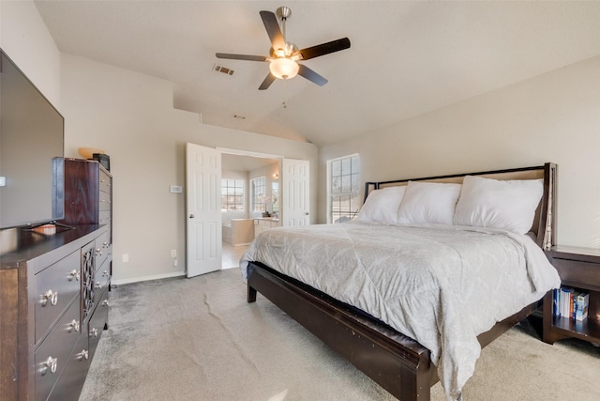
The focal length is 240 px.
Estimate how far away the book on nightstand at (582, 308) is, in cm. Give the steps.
Endpoints: (582, 293), (580, 320)
Real size ≈ 21.8 cm
Size in pixels = sqrt((582 - 580)^2 + (320 - 293)^2) = 27 px
Depth = focal length * real size / size in pixels = 240 * 21.8 / 27 = 193.8 cm
